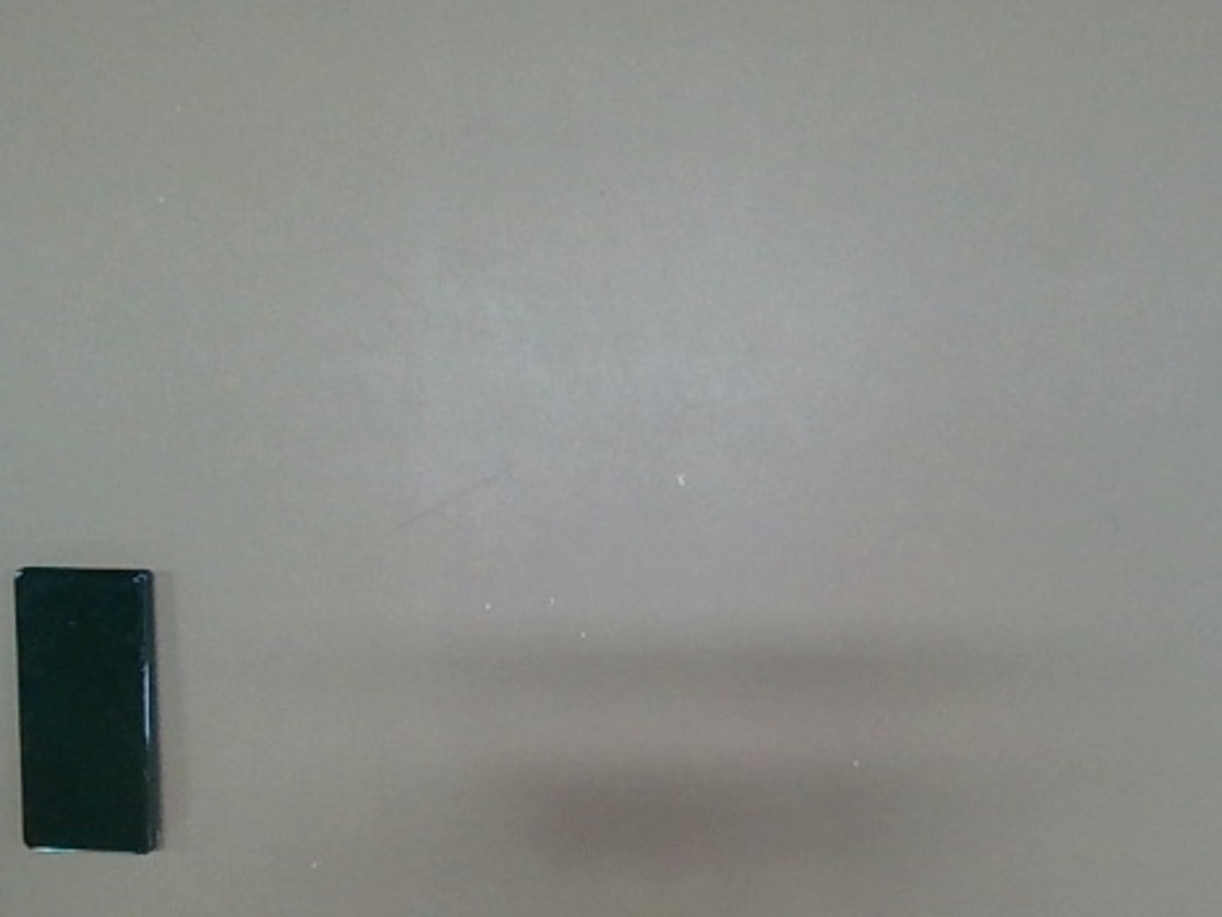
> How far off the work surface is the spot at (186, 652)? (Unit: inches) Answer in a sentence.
Relative to the work surface, the height of the spot at (186, 652) is 0.0 inches.
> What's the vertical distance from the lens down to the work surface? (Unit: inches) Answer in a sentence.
The lens's height over the work surface is 21.3 inches.
